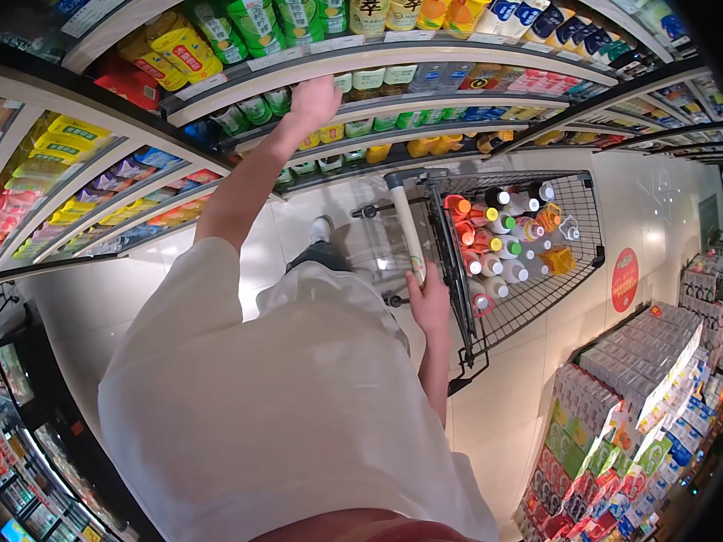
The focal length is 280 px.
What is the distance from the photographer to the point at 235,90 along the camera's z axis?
37.5 cm

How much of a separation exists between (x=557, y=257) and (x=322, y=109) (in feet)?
2.77

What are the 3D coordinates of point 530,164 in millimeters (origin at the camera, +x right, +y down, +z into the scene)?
(1067, -655, 1421)

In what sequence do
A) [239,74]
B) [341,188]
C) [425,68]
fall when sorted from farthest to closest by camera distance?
[341,188] → [425,68] → [239,74]

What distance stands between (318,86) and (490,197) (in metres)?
0.65

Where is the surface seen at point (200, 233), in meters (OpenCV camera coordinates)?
(-0.216, -0.052, 0.330)

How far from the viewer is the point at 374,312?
1.755ft

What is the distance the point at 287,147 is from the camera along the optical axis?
1.302 feet

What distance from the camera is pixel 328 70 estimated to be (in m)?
0.39

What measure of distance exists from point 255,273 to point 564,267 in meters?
1.48

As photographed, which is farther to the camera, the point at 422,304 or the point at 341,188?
the point at 341,188

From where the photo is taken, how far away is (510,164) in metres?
1.41

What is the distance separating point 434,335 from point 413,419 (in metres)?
0.23

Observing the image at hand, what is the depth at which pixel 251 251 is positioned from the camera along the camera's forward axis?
1.43 metres

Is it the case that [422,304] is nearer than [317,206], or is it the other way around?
[422,304]

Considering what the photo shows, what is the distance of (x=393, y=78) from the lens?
524 mm

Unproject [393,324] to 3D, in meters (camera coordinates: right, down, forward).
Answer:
(0.071, 0.114, 0.593)

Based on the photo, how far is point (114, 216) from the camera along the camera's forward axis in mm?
748

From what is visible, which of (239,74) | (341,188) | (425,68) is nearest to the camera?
(239,74)

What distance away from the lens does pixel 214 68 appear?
328 millimetres

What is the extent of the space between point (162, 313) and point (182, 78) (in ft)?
1.42

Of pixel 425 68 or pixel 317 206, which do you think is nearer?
pixel 425 68

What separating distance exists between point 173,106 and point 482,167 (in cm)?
148.2
